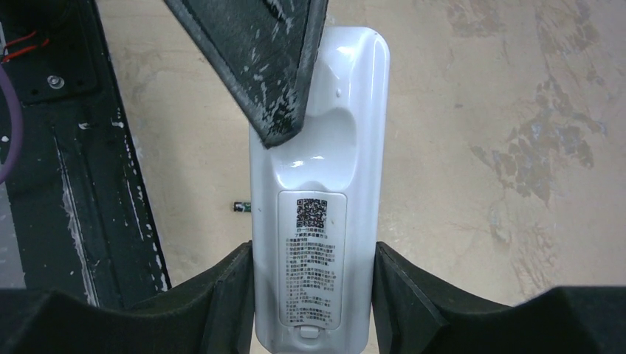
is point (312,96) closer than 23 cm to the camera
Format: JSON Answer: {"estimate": true}
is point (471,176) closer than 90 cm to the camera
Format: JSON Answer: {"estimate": true}
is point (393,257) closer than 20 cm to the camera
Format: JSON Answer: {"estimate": true}
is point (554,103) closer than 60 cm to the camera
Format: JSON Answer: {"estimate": true}
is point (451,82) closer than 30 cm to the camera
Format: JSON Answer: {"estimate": false}
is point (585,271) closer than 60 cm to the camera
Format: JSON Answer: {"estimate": true}
